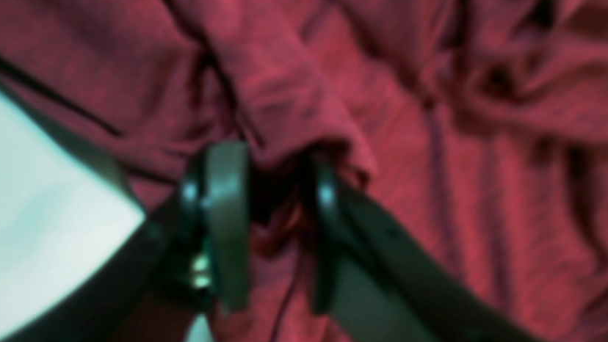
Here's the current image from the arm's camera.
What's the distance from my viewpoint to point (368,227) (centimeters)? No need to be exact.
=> 8 cm
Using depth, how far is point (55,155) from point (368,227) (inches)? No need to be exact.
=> 4 in
